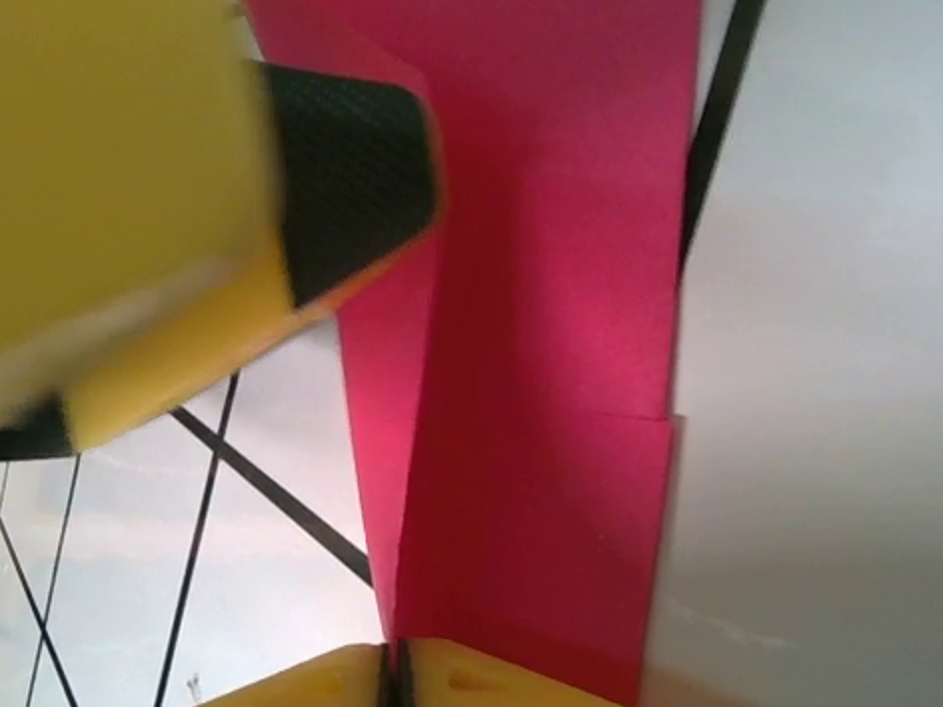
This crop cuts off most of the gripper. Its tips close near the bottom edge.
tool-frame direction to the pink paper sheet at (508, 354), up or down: up
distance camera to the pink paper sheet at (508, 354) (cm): 10.4
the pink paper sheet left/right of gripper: right
